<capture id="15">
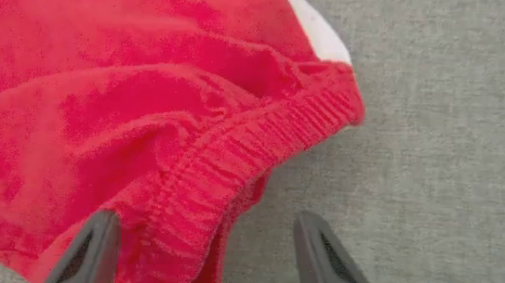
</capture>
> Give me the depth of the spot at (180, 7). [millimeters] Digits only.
167
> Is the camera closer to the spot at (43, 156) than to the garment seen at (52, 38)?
yes
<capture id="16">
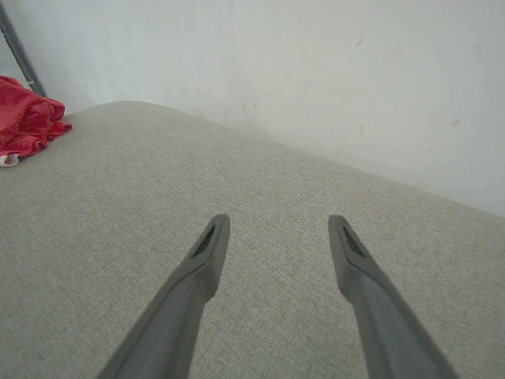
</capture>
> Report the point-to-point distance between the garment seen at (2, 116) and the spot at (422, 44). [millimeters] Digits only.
562
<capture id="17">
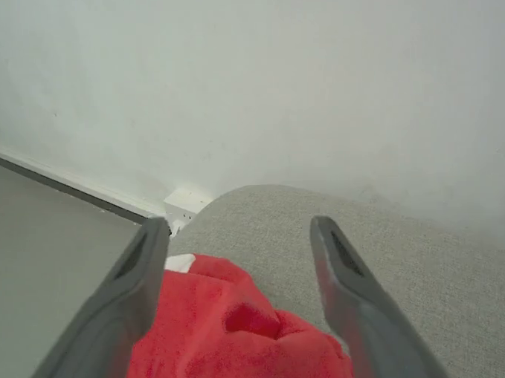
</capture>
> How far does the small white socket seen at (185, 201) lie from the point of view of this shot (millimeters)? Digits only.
763
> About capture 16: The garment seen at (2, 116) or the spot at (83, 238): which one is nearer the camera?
spot at (83, 238)
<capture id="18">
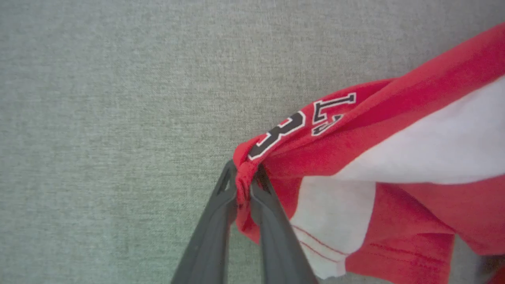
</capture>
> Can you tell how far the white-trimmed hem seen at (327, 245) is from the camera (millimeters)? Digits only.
100
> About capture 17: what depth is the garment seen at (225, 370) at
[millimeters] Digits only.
168
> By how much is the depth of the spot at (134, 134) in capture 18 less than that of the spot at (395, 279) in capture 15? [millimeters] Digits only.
29
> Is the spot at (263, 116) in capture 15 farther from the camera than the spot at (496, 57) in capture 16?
no
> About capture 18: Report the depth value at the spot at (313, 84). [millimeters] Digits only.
116
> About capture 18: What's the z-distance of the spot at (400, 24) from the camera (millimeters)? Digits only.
127
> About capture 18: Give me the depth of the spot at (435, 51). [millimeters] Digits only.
126
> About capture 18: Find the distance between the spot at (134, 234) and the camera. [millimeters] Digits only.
102
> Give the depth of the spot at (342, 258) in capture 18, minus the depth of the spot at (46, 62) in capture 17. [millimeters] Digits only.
-657
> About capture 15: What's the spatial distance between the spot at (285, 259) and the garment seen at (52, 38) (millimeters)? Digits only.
117
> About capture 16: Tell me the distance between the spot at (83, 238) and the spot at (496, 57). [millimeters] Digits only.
463
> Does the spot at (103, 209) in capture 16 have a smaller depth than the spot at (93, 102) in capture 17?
yes
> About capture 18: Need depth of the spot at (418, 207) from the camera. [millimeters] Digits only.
104
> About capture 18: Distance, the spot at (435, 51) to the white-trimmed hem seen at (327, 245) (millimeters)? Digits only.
149
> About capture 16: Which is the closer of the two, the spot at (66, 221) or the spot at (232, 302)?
spot at (232, 302)
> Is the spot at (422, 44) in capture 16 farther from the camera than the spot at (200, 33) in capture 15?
yes
